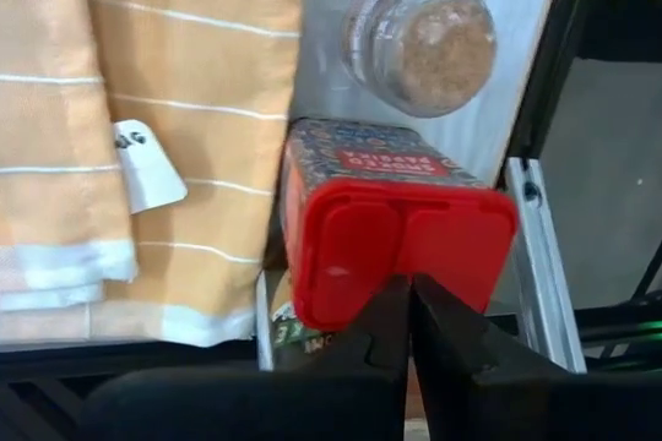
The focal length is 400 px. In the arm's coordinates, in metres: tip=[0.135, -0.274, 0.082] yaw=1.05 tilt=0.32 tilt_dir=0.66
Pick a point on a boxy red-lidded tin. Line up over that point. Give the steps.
Boxy red-lidded tin: pixel (391, 239)
Spot straight below the gripper: (345, 188)
Error right in the picture ≈ -0.003 m
Error up in the picture ≈ 0.013 m (measured in the arm's xy plane; from this camera angle, the point appears below the landing spot)
Picture right, in the arm's axes = (cos(yaw), sin(yaw)) = (cos(1.05), sin(1.05)) = (0.498, 0.867)
Picture up, in the arm's axes = (-sin(yaw), cos(yaw)) = (-0.867, 0.498)
Move = error right × picture right + error up × picture up = -0.003 × (0.498, 0.867) + 0.013 × (-0.867, 0.498) = (-0.013, 0.004) m
Goal = tip + move = (0.135, -0.274) + (-0.013, 0.004) = (0.122, -0.270) m
Length of the move = √((-0.013)² + 0.004²) = 0.014 m
Lined up already (within 0.02 m)? 0.014 < 0.02, so yes
